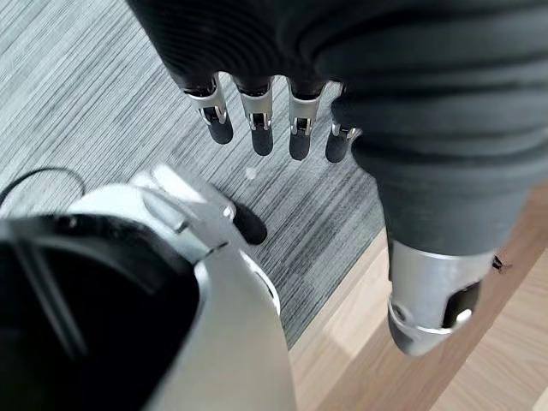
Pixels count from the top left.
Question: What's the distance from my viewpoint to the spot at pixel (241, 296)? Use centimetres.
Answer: about 13.7 centimetres

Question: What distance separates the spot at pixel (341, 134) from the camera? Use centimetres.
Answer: about 14.4 centimetres

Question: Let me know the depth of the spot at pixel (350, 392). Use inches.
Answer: about 22.4 inches

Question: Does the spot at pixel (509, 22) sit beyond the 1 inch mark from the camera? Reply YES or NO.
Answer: YES

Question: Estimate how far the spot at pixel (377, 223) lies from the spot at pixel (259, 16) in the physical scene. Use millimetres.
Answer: about 634 millimetres

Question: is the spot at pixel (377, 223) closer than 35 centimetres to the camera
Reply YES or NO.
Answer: NO

